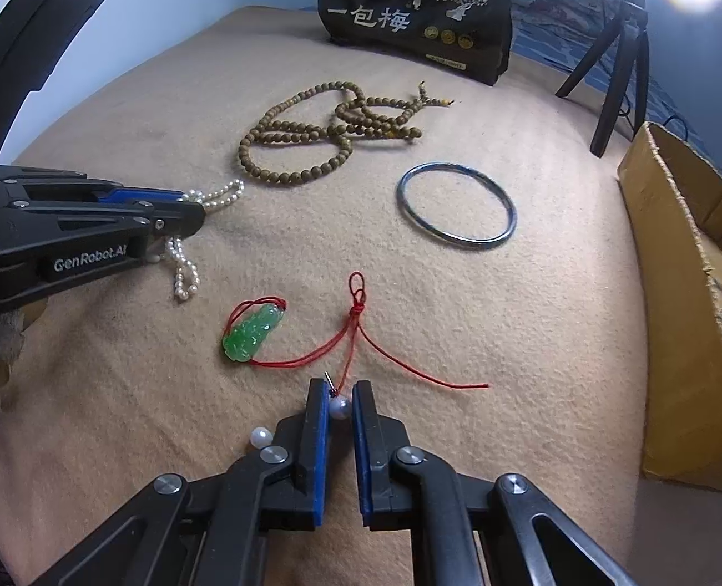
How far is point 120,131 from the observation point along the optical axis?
23.6cm

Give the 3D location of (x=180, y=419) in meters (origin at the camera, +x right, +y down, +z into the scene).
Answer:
(-0.073, 0.052, 0.118)

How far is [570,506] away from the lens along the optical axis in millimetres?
102

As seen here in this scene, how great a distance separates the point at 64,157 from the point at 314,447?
0.36 metres

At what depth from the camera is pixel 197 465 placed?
109mm

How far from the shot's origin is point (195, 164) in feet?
0.66

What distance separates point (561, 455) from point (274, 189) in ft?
0.66

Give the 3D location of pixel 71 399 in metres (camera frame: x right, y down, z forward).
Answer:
(-0.140, 0.052, 0.116)

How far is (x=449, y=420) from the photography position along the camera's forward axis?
123mm

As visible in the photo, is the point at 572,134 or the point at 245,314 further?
the point at 572,134

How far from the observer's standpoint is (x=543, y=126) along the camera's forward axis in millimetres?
258

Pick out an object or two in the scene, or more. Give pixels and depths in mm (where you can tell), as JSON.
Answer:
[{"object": "open cardboard box", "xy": [697, 302]}, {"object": "black tripod", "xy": [619, 52]}, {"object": "red cord", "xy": [358, 324]}, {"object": "pearl earring", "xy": [339, 407], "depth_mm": 122}, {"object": "green jade pendant", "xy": [250, 338], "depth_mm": 136}]

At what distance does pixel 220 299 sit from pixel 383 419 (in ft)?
0.31

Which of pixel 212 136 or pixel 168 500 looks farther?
pixel 212 136

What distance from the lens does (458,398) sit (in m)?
0.13

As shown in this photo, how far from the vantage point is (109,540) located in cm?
3.9

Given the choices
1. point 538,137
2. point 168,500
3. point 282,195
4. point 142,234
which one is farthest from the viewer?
point 538,137
